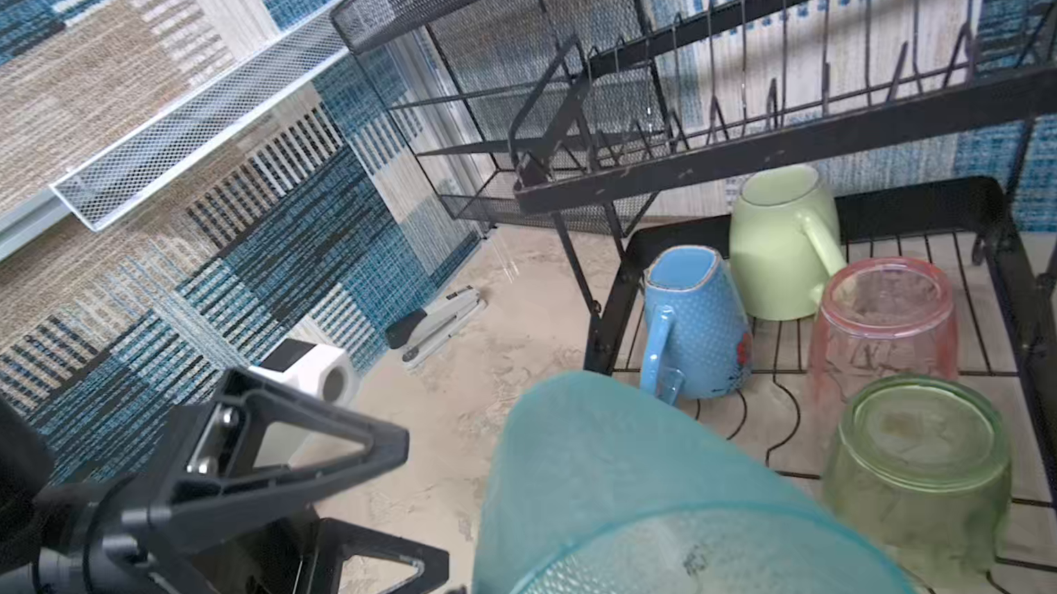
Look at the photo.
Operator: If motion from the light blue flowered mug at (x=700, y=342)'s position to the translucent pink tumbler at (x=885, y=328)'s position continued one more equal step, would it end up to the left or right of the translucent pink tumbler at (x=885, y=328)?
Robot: right
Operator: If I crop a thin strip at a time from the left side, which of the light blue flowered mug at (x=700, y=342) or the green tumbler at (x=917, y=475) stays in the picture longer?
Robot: the green tumbler
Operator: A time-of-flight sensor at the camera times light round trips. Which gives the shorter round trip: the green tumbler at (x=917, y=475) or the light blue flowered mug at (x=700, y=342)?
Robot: the green tumbler
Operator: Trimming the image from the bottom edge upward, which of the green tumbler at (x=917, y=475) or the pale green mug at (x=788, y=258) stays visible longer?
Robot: the pale green mug
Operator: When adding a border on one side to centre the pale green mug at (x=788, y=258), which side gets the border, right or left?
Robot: right
